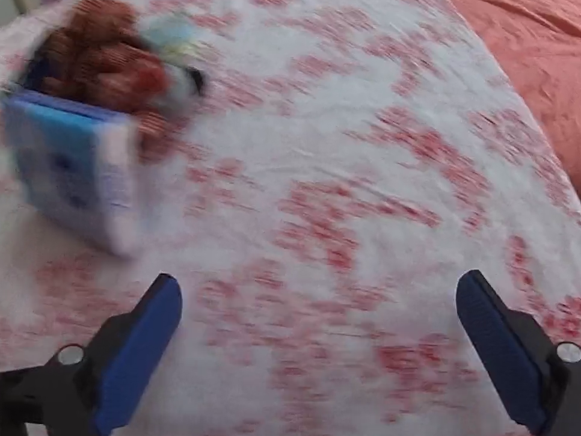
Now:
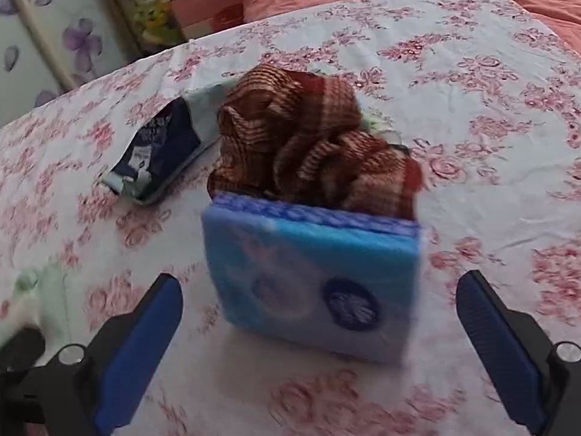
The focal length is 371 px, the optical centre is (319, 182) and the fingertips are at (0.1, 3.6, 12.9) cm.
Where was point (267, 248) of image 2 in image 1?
[27, 128]
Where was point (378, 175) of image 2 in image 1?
[110, 75]
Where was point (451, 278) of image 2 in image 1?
[198, 191]
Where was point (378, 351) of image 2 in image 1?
[97, 234]
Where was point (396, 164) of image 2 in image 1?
[137, 69]
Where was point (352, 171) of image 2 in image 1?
[98, 72]
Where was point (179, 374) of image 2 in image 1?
out of view
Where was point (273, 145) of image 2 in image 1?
[67, 55]
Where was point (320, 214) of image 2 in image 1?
[60, 102]
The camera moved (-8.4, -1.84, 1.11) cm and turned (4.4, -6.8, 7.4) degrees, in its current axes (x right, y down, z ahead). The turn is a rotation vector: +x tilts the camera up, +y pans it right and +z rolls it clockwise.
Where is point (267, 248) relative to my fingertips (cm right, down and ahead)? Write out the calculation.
Match in image 1: (27, 128)
Lens distortion: too large to triangulate
Depth ≈ 11.0 cm
Right of the camera = (x - centre x) · depth / focal length = (267 - 319) · 11.0 / 371 = -1.5 cm
Down from the camera = (y - centre y) · depth / focal length = (248 - 182) · 11.0 / 371 = 2.0 cm
Offset = (right, down, depth) - fingertips = (-1.5, 2.0, 11.0) - (0.1, 3.6, 12.9) = (-1.6, -1.6, -1.9) cm
Between the fingers? no
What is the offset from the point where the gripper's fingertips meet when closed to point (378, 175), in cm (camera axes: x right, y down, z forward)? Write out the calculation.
Match in image 1: (110, 75)
Lens distortion: too large to triangulate
Depth ≈ 11.8 cm
Right of the camera = (x - centre x) · depth / focal length = (378 - 319) · 11.8 / 371 = 1.9 cm
Down from the camera = (y - centre y) · depth / focal length = (175 - 182) · 11.8 / 371 = -0.2 cm
Offset = (right, down, depth) - fingertips = (1.9, -0.2, 11.8) - (0.1, 3.6, 12.9) = (1.8, -3.8, -1.1) cm
Between the fingers? no
